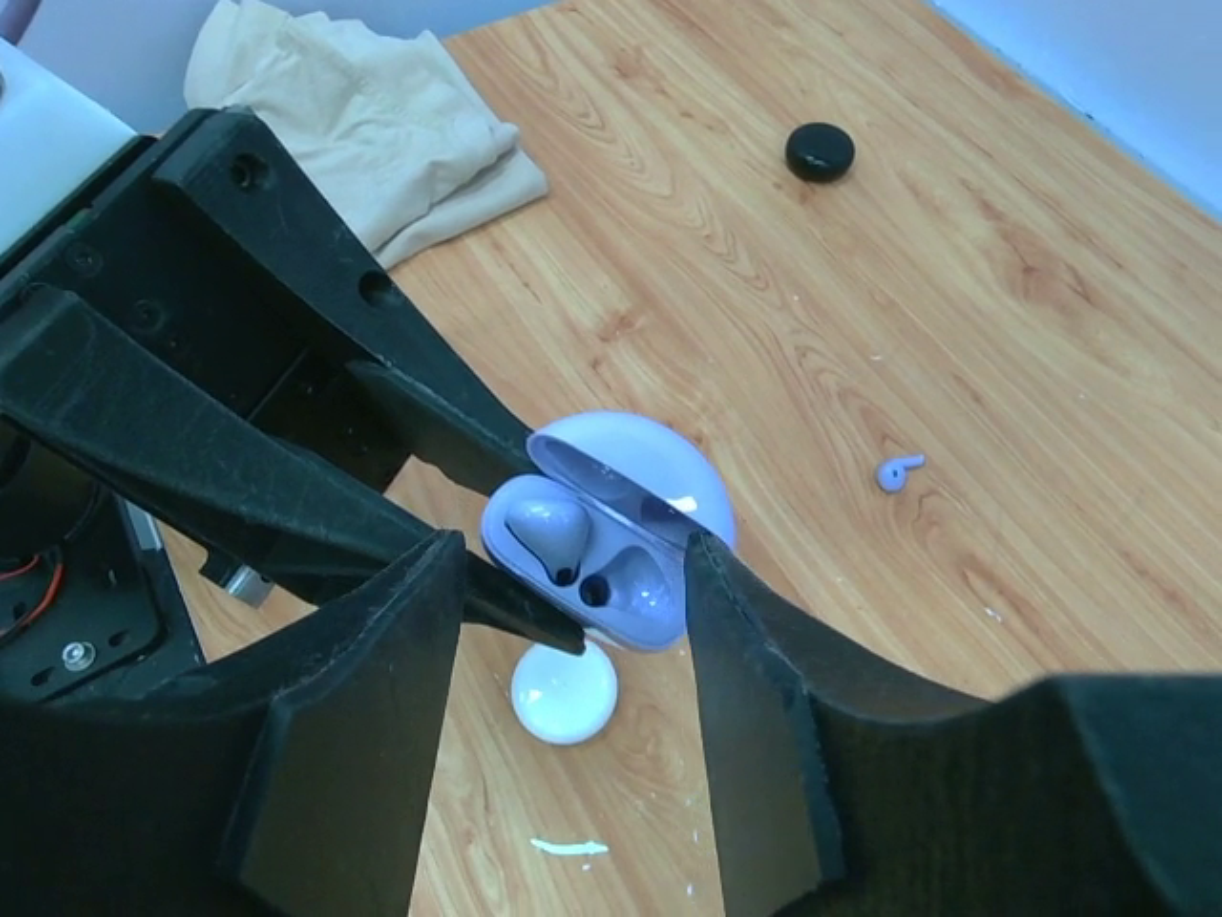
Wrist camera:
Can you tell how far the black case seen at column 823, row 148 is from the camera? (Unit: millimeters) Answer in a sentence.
Looking through the camera, the black case seen at column 823, row 148 is about 525mm away.
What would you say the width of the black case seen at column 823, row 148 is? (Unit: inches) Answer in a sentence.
The real-world width of the black case seen at column 823, row 148 is close to 1.9in.
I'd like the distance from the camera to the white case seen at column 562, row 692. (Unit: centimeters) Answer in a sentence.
The range from the camera to the white case seen at column 562, row 692 is 34.1cm.
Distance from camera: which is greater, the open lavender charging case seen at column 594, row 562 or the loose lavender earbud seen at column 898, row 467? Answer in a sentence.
Comparing how far the open lavender charging case seen at column 594, row 562 and the loose lavender earbud seen at column 898, row 467 are from the camera, the farther is the loose lavender earbud.
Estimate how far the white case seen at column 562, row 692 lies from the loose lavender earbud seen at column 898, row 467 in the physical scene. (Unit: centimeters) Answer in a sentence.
The 3D distance between the loose lavender earbud seen at column 898, row 467 and the white case seen at column 562, row 692 comes to 22.0cm.
